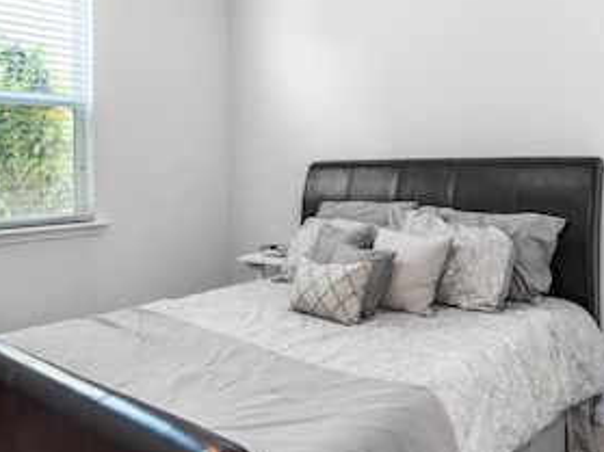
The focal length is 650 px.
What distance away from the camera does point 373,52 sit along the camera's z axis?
3.61m

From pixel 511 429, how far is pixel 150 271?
254 centimetres

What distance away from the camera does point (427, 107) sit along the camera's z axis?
3437mm

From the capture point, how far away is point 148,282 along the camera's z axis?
4.01 meters

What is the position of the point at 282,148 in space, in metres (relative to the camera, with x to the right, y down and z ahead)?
(-0.13, -0.51, 4.14)

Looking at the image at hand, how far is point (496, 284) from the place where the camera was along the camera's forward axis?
8.54 feet

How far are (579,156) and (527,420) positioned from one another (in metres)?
1.33

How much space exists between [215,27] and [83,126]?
1.22m

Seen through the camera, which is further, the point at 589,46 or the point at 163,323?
the point at 589,46

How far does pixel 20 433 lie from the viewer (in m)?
1.49

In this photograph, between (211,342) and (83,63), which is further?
(83,63)

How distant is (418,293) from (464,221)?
545 millimetres

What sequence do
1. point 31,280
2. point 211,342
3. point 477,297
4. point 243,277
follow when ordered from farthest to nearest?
point 243,277 > point 31,280 > point 477,297 > point 211,342

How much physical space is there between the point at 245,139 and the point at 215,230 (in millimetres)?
654

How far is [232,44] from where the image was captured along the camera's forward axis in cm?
435

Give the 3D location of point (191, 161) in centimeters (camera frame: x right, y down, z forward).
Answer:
(-74, -44, 421)

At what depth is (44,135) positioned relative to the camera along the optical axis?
11.3 ft

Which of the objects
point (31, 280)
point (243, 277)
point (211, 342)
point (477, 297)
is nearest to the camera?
point (211, 342)

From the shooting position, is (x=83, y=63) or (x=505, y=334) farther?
(x=83, y=63)

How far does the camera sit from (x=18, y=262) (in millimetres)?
3319

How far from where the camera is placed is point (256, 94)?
4.24 m

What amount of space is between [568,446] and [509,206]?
1003 millimetres

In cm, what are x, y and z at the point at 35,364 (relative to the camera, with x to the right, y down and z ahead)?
(-62, 32, 148)
